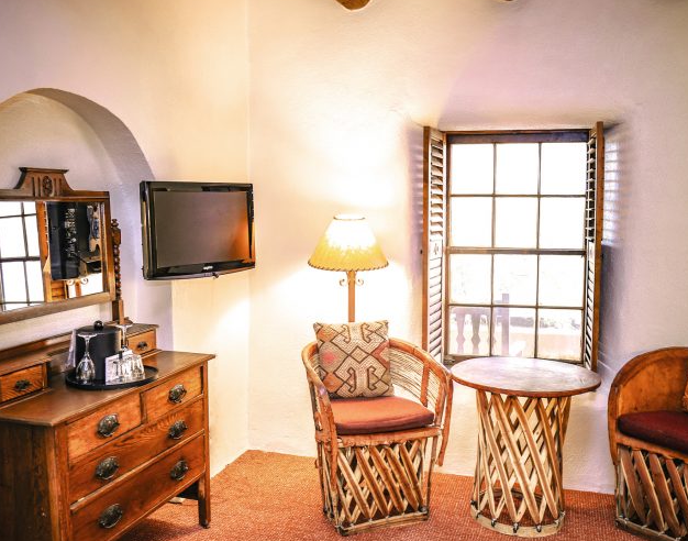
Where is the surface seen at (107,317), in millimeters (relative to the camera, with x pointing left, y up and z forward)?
(1148, -227, 3486)

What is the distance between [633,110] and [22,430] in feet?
10.9

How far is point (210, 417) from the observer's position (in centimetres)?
421

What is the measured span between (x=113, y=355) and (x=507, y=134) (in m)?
2.56

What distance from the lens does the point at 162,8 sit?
3.59 meters

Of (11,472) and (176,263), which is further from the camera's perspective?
(176,263)

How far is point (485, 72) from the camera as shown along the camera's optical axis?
13.4 feet

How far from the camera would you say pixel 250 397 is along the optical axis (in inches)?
184

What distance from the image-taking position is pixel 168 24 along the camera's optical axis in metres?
3.65

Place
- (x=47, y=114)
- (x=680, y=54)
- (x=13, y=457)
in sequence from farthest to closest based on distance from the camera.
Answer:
(x=680, y=54)
(x=47, y=114)
(x=13, y=457)

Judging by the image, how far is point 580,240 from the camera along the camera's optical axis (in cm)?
425

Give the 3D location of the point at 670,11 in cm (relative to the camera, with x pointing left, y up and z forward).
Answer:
(-172, 136, 377)

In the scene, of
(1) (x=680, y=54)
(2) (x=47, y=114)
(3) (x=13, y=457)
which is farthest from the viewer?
(1) (x=680, y=54)

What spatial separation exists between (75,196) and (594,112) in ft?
8.99

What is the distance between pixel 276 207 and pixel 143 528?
6.60 ft

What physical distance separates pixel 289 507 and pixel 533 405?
1.39 meters

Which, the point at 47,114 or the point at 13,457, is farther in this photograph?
the point at 47,114

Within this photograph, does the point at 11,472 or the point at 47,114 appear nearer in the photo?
the point at 11,472

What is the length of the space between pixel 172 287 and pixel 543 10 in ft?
8.27

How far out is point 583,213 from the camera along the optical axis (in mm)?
4236

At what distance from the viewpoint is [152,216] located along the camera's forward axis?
339 centimetres

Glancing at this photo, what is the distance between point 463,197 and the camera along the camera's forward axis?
4.37m

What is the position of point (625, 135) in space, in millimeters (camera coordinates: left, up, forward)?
(-1543, 737, 3927)
